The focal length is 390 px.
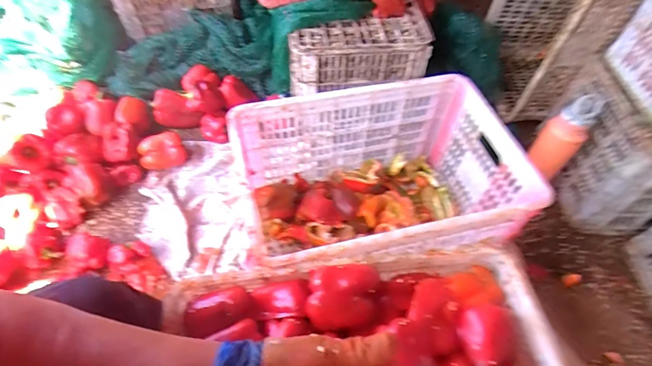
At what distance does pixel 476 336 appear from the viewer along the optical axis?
531 mm

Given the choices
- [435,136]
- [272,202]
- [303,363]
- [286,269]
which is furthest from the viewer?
[435,136]

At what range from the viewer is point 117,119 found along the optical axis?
104.2cm

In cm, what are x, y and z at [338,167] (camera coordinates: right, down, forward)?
(3.2, -3.8, 97.8)

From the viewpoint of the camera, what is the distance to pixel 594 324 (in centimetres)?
80.6

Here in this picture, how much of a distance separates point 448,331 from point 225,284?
31.9cm

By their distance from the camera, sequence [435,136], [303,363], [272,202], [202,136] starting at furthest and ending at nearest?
[202,136]
[435,136]
[272,202]
[303,363]

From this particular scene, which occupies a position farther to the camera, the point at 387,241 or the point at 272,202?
the point at 272,202

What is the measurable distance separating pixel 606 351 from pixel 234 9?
1304mm

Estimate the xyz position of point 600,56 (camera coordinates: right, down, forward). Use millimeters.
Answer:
(668, -308, 937)

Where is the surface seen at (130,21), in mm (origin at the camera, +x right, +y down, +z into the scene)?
(-579, -480, 1142)

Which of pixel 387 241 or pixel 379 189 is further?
pixel 379 189

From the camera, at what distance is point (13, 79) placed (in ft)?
3.55

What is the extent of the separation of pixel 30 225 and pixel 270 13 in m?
0.81

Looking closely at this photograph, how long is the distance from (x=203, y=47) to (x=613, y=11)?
103.7cm

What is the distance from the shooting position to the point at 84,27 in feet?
3.60

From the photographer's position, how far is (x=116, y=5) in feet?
3.64

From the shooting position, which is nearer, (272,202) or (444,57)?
(272,202)

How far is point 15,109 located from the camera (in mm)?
1073

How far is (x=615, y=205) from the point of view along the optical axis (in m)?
0.87

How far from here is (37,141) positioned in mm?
940

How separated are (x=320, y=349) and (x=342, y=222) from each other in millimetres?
563

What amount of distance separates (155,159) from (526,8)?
121.5cm
